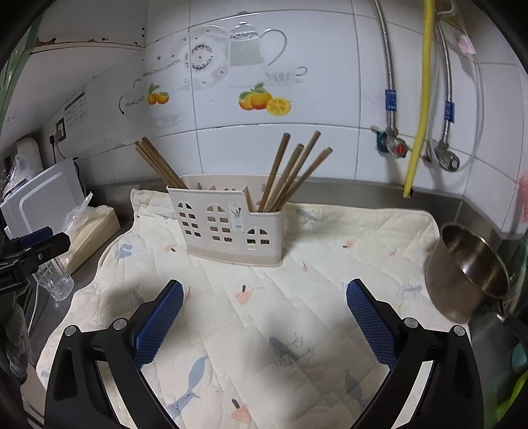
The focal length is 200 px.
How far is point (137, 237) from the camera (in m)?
0.417
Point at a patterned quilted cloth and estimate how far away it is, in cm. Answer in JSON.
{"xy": [261, 347], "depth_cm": 22.1}
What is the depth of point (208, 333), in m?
0.240
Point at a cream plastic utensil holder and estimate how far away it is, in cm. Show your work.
Location: (218, 227)
Opposite edges: (224, 261), (226, 175)
Apparent size = √((226 - 224)² + (261 - 175)²) = 86 px
Actual size ≈ 15.2 cm
Distance = focal length · actual size / apparent size = 200 · 15.2 / 86 = 35.3 cm
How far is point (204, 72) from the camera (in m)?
0.310
